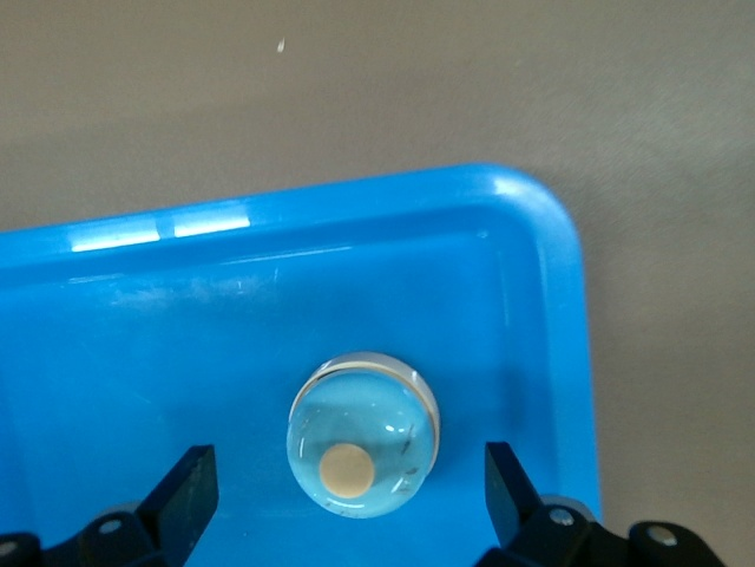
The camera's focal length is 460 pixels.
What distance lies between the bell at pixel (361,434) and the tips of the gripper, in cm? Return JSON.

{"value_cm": 0.7}

